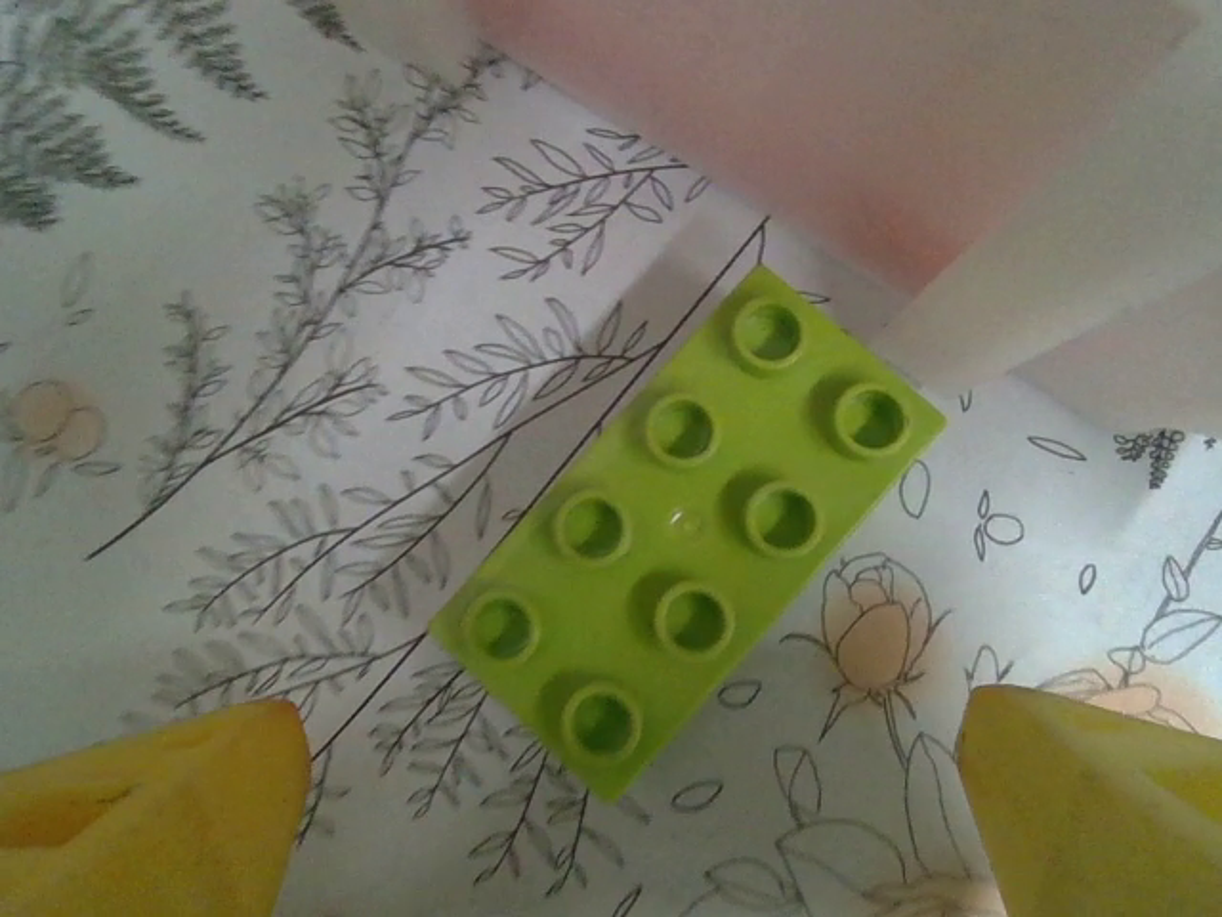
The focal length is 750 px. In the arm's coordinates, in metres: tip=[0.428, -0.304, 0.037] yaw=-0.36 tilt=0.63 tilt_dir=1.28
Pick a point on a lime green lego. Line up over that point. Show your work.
Lime green lego: pixel (634, 587)
Spot straight below the gripper: (631, 732)
Gap right in the picture ~ 0.001 m
Gap up in the picture ~ 0.017 m
Picture right, in the arm's axes = (cos(yaw), sin(yaw)) = (cos(-0.36), sin(-0.36)) = (0.936, -0.352)
Picture up, in the arm's axes = (-sin(yaw), cos(yaw)) = (0.352, 0.936)
Move = gap right * picture right + gap up * picture up = 0.001 * (0.936, -0.352) + 0.017 * (0.352, 0.936) = (0.007, 0.016) m
New position = tip + move = (0.428, -0.304) + (0.007, 0.016) = (0.435, -0.288) m
Distance to move = sqrt(0.007**2 + 0.016**2) = 0.017 m
Lined up already (within 0.02 m)? 0.017 < 0.02, so yes
